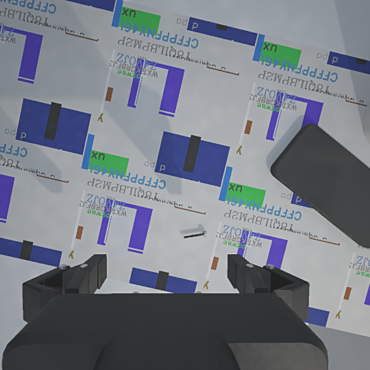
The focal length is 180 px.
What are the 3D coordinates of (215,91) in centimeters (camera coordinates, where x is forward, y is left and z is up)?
(20.5, -3.2, 10.3)

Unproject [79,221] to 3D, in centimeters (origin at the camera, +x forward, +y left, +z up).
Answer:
(19.6, 12.0, -4.2)

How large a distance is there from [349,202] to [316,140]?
77 mm

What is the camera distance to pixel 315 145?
0.21 m

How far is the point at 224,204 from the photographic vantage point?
0.691ft

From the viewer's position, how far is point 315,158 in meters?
0.21

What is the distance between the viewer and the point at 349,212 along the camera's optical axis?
0.22m

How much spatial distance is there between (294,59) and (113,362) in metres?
0.28

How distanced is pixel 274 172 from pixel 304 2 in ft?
0.62

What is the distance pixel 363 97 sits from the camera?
0.724ft

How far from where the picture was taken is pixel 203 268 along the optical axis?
0.693 feet

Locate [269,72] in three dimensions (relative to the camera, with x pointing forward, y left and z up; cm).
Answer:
(21.0, -9.1, 12.3)

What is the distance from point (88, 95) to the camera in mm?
191

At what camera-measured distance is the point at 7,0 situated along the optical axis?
179 millimetres

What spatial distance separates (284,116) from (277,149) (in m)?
0.04

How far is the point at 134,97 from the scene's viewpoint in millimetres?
196
